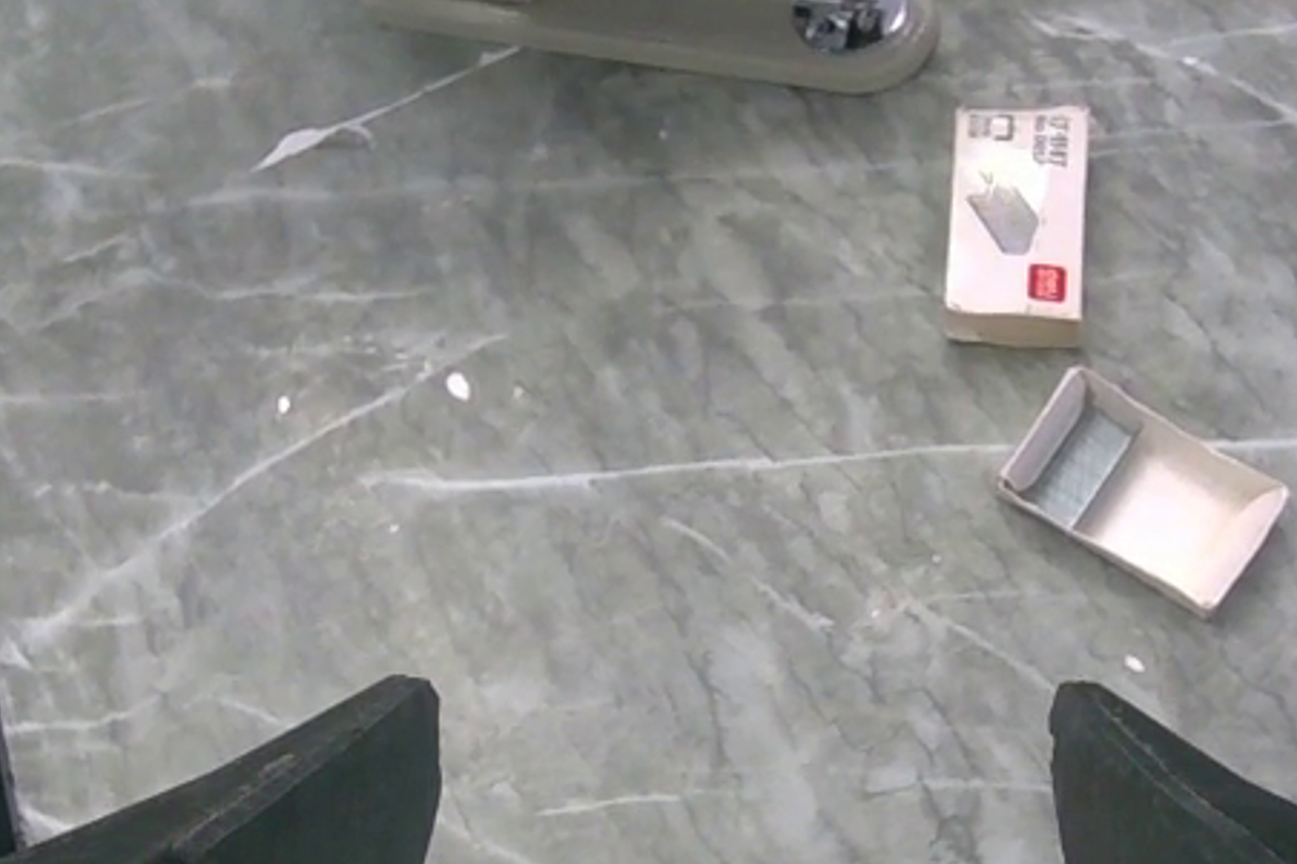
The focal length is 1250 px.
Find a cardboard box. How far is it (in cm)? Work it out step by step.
Position in the image: (1011, 176)
Endpoints: (1012, 345), (1021, 110)
Apparent size = √((1021 − 1012)² + (345 − 110)²) = 235 px
Real size ≈ 5.5 cm
Depth = focal length × real size ÷ apparent size = 1250 × 5.5 ÷ 235 = 29.3 cm
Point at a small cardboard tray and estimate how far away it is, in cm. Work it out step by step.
Position in the image: (1106, 475)
Endpoints: (1035, 428), (1252, 556)
Apparent size = √((1252 − 1035)² + (556 − 428)²) = 252 px
Real size ≈ 5.3 cm
Depth = focal length × real size ÷ apparent size = 1250 × 5.3 ÷ 252 = 26.3 cm
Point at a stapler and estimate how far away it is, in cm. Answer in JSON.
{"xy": [819, 10], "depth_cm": 30.2}
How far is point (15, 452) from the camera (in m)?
0.318
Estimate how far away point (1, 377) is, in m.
0.325
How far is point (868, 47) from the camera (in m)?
0.304
